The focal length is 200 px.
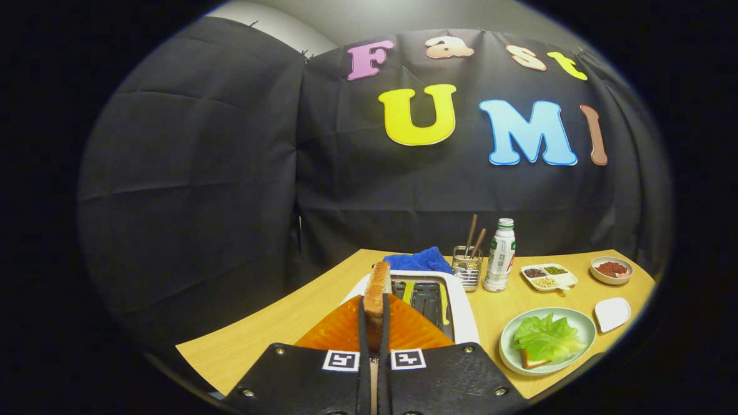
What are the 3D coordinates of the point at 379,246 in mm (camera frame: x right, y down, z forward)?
(42, 185, 825)

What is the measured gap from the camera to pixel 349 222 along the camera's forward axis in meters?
0.871

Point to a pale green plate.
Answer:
[582,324]

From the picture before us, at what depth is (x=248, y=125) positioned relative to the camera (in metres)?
0.664

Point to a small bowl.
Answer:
(610, 269)

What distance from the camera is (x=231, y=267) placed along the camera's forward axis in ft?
2.036

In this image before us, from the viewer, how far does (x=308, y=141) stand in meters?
0.914

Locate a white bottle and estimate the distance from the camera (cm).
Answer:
(500, 255), 39.0 cm

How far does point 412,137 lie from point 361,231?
18.96 inches

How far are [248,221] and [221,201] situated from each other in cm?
14.8

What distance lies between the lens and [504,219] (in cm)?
40.0

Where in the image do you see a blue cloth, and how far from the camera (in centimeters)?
(421, 260), 51.5 centimeters

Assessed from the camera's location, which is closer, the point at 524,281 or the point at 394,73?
the point at 524,281

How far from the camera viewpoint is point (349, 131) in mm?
823

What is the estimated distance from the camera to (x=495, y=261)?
400 mm

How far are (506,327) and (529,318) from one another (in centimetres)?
5.0

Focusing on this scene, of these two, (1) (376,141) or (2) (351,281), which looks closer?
(2) (351,281)

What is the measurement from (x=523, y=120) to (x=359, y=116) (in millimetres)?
667

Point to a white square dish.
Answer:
(612, 312)

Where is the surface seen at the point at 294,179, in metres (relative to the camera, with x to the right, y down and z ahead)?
(-0.363, -0.159, 0.943)

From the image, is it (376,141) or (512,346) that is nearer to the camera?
(512,346)

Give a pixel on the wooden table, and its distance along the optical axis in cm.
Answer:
[264, 333], 29.2 cm

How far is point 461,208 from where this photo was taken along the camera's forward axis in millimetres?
671
